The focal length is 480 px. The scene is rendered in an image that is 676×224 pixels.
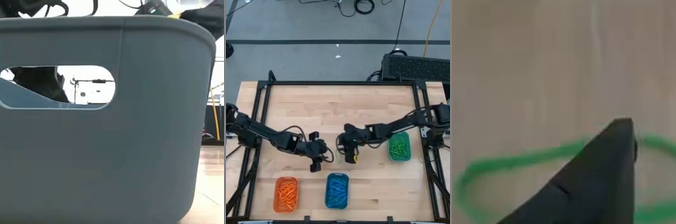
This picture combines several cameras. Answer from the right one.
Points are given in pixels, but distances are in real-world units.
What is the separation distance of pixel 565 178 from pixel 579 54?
3.63 inches

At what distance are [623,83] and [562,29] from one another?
0.030 metres

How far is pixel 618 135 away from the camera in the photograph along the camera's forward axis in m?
0.098

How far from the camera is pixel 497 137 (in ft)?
0.531

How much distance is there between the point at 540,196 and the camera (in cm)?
7.3

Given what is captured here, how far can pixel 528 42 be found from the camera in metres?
0.171

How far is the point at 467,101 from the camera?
168mm

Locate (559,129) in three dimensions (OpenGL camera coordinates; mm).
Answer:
(-1, -5, -159)

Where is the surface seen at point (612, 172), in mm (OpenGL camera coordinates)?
(8, -10, -80)

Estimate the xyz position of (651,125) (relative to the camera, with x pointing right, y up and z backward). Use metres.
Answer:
(0.028, -0.004, -0.153)

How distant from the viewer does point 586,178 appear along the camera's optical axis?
0.257ft

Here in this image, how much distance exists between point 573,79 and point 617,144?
0.238 ft

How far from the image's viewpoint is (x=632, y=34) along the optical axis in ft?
0.539

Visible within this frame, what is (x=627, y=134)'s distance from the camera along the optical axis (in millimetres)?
101

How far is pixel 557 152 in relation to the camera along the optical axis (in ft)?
0.513

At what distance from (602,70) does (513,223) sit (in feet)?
0.337
